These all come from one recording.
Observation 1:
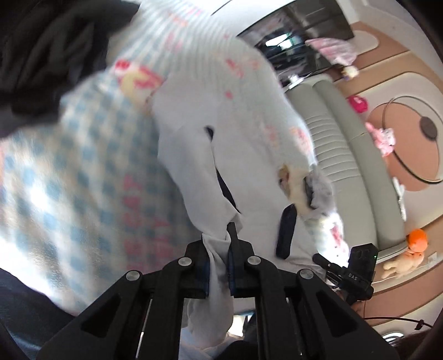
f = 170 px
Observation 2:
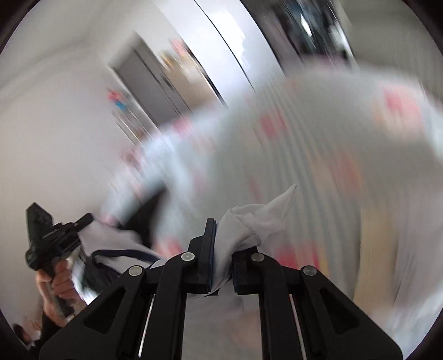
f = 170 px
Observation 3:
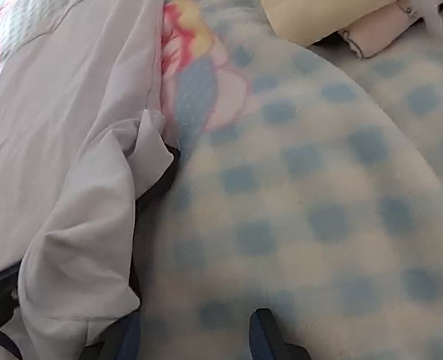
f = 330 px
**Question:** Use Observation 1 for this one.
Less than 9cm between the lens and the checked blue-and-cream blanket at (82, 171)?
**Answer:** no

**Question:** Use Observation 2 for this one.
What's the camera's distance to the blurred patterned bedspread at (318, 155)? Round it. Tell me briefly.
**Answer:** Depth: 43cm.

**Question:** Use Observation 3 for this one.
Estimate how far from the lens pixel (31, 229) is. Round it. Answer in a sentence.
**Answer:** I'd estimate 20cm.

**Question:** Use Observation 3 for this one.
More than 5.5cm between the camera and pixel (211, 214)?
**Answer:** yes

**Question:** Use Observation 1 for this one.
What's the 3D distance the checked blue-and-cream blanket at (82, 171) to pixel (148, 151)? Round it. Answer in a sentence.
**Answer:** I get 10cm.

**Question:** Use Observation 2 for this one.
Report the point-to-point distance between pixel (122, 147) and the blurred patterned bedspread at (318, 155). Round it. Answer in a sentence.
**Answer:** The distance is about 249cm.

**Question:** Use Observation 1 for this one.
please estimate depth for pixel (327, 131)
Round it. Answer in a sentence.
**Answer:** The camera is 95cm from pixel (327, 131).

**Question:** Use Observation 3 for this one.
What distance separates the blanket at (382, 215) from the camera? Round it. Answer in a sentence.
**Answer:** It's 11cm away.

